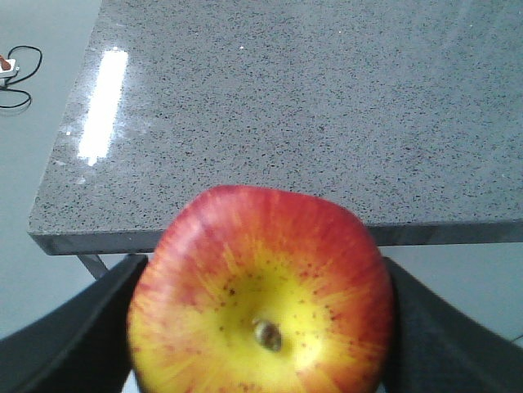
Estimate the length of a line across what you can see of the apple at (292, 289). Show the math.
Physical size: about 6.4 cm
Edge pixels: (135, 289), (391, 289)
Size in pixels = 391 - 135 = 256 px
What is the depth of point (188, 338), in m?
0.085
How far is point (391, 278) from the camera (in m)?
0.103
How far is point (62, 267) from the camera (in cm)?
124.5
